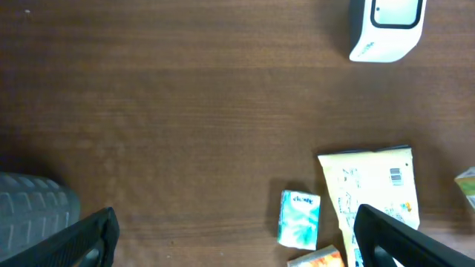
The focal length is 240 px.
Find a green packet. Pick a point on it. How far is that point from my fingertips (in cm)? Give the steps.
Where the fingertips would meet: at (236, 219), depth ≈ 9.5 cm
Green packet: at (297, 233), depth ≈ 33.6 cm
Ahead = object depth - fingertip depth = 33.6 - 9.5 = 24.1 cm
Right of the fingertips ≈ 8.4 cm
Down from the fingertips ≈ 10.6 cm
Total distance = sqrt(ahead^2 + right^2 + down^2) = sqrt(24.1^2 + 8.4^2 + 10.6^2) = 27.6 cm
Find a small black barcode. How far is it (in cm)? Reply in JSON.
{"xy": [396, 175], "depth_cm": 34.7}
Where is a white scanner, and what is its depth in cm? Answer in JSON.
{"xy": [387, 21], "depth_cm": 35.1}
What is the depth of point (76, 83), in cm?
39.8
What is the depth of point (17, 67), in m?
0.40
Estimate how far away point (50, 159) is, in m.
0.38
